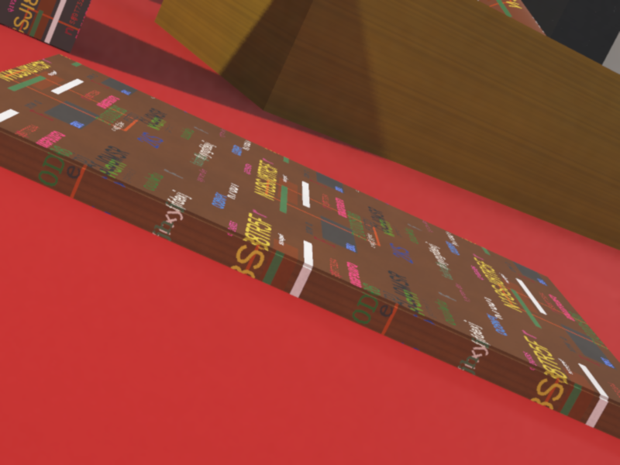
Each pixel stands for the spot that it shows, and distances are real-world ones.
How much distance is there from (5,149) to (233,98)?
0.357m

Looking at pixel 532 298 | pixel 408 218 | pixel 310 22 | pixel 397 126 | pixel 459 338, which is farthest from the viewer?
pixel 397 126

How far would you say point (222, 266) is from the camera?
295 millimetres

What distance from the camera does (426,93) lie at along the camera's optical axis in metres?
0.692

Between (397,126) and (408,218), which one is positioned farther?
(397,126)

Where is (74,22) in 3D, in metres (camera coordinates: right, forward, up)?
(-0.118, 0.516, 0.105)

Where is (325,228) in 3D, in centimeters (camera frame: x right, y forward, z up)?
(0.5, 35.5, 0.1)

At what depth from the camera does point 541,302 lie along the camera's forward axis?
0.405 meters

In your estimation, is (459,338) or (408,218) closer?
(459,338)

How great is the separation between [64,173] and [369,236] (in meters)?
0.125

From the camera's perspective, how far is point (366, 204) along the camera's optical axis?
43.6 cm

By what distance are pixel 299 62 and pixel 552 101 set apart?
20.1cm

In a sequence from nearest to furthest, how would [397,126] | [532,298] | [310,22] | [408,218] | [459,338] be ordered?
[459,338]
[532,298]
[408,218]
[310,22]
[397,126]

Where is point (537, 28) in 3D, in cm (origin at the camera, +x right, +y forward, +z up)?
(18.9, 85.6, 17.0)

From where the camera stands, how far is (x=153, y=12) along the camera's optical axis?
3.095 ft

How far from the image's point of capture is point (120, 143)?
0.336 m

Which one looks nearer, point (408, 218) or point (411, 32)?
point (408, 218)

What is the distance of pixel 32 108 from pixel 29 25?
8.03 inches

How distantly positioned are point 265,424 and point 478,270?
0.216 metres

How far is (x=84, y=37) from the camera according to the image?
0.598 m

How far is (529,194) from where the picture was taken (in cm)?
76.2

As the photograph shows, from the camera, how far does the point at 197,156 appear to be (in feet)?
1.218

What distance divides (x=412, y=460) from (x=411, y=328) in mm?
82
